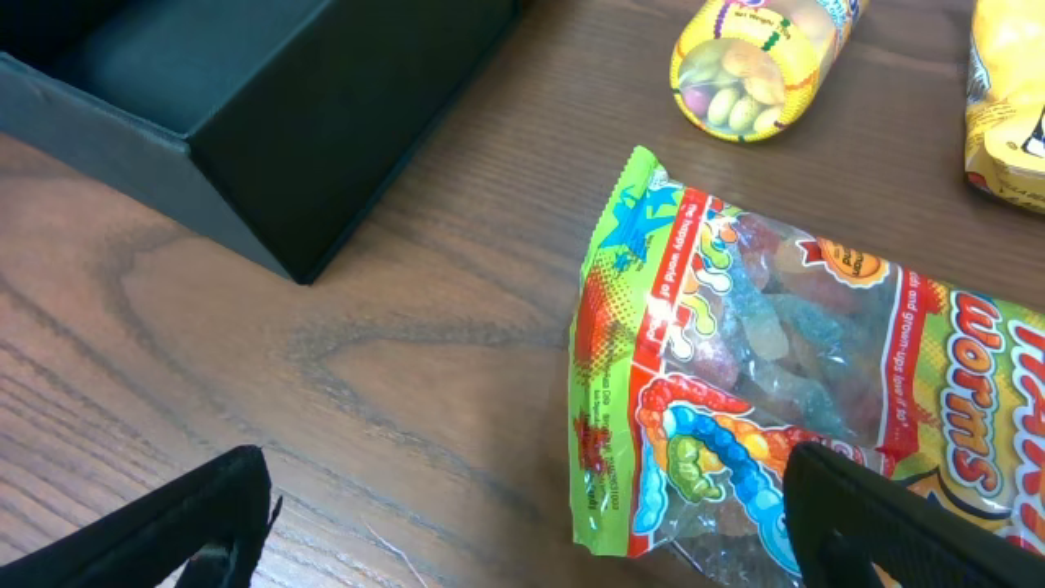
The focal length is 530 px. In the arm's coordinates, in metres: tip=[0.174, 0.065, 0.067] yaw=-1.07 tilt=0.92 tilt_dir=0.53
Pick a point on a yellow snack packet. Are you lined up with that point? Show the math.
Yellow snack packet: at (1006, 66)
Where the gripper would land if lowered straight down: (526, 523)
Offset right in the picture ≈ 0.192 m
Offset up in the picture ≈ 0.164 m
Picture right, in the arm's axes = (cos(yaw), sin(yaw)) = (cos(-1.07), sin(-1.07)) = (0.480, -0.877)
Picture up, in the arm's axes = (-sin(yaw), cos(yaw)) = (0.877, 0.480)
Move = offset right × picture right + offset up × picture up = 0.192 × (0.480, -0.877) + 0.164 × (0.877, 0.480) = (0.236, -0.090) m
Goal = tip + move = (0.174, 0.065) + (0.236, -0.090) = (0.410, -0.025) m
Length of the move = √(0.236² + (-0.090)²) = 0.253 m
Lined up (within 0.02 m)? 0.253 ≥ 0.02, so no
